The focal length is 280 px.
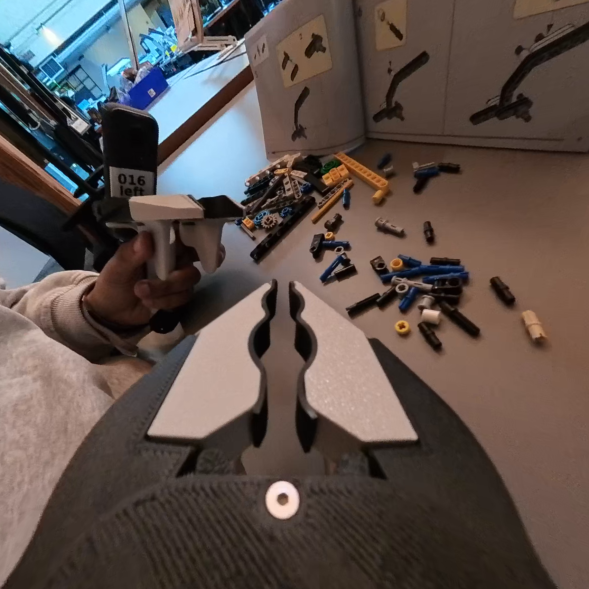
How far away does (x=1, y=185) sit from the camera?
3.388ft

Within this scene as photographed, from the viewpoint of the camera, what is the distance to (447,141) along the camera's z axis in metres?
0.242

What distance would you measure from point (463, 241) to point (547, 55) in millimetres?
109

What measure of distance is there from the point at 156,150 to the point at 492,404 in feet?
1.068

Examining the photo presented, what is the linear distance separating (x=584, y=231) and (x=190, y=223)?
0.255 metres

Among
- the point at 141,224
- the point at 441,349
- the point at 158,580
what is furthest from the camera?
the point at 141,224

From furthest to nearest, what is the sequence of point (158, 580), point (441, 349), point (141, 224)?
point (141, 224) → point (441, 349) → point (158, 580)

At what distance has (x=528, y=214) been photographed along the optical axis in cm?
17.4

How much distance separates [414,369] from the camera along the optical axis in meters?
0.150

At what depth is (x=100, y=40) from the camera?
177.18 inches

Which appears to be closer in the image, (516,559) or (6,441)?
(516,559)

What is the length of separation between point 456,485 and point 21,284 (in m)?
4.686

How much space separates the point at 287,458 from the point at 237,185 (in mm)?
368

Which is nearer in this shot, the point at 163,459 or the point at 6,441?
the point at 163,459

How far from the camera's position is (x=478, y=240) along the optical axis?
0.179 m

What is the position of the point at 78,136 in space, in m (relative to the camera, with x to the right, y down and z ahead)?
(-1.113, -0.805, 1.433)

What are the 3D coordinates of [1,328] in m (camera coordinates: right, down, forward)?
(-0.243, 0.029, 0.220)

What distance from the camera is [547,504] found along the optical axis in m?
0.101

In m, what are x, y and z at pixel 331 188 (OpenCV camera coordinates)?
(0.036, -0.105, 0.286)

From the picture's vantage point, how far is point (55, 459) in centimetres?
15.4

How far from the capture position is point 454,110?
22.6 cm

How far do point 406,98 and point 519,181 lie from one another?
0.123 meters
